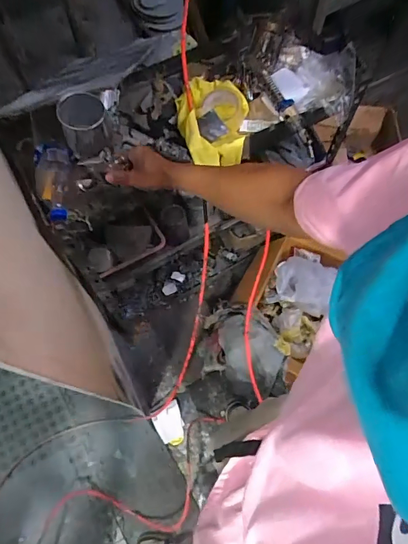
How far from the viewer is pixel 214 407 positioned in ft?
4.455

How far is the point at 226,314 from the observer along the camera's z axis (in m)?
1.139

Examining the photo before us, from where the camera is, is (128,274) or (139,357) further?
(139,357)

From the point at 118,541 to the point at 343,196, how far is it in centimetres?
128.5

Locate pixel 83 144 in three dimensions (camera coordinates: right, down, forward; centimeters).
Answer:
(-22.0, -23.2, 72.3)

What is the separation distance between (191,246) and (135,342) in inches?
19.35

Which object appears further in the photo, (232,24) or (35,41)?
(232,24)

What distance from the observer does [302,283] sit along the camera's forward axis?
3.799 feet

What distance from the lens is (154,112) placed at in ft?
3.078

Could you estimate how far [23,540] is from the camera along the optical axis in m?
1.223

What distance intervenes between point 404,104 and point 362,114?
20.62 inches

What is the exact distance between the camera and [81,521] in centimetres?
123.5

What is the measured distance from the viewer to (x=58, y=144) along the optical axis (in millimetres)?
815

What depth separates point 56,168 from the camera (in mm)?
798

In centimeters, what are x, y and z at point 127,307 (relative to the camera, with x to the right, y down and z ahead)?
(-27.5, 12.7, 142.1)

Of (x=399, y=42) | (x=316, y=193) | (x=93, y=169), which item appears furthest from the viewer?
(x=399, y=42)

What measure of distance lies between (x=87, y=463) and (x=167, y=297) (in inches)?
23.95

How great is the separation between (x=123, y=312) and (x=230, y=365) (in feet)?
1.788

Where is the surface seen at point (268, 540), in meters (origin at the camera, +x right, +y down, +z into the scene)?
(0.060, 0.247, 0.364)

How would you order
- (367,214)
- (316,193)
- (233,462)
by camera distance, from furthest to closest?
(233,462)
(316,193)
(367,214)

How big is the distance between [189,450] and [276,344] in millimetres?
524

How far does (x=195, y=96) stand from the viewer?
2.843 feet

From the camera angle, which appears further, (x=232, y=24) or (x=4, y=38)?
(x=232, y=24)
